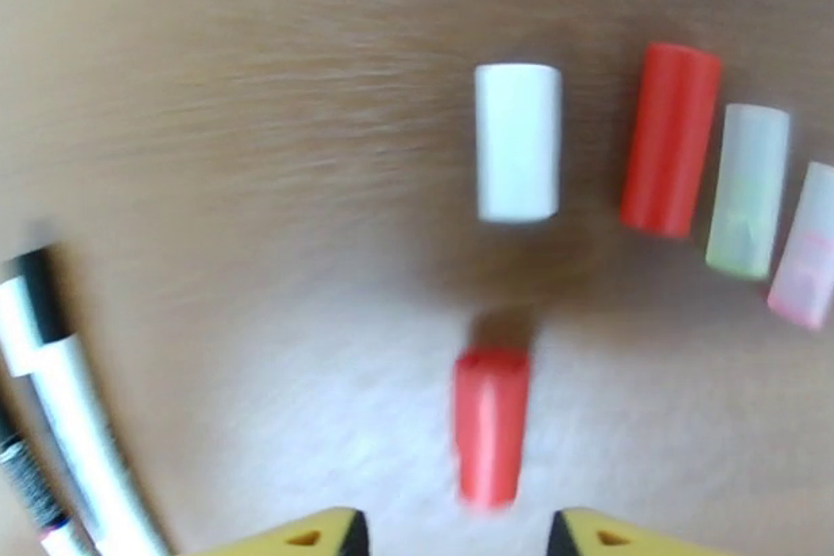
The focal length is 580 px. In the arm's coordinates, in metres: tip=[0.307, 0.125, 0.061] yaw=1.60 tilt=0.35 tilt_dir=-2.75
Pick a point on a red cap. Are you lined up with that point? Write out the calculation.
Red cap: at (680, 84)
Spot straight below the gripper: (504, 426)
Error right in the picture ≈ 0.036 m
Error up in the picture ≈ 0.076 m
Picture right, in the arm's axes = (cos(yaw), sin(yaw)) = (cos(1.60), sin(1.60)) = (-0.029, 1.000)
Picture up, in the arm's axes = (-sin(yaw), cos(yaw)) = (-1.000, -0.029)
Move = error right × picture right + error up × picture up = 0.036 × (-0.029, 1.000) + 0.076 × (-1.000, -0.029) = (-0.077, 0.034) m
Target = tip + move = (0.307, 0.125) + (-0.077, 0.034) = (0.230, 0.159) m
Distance to move = √((-0.077)² + 0.034²) = 0.084 m
Lined up (within 0.02 m)? 0.084 ≥ 0.02, so no
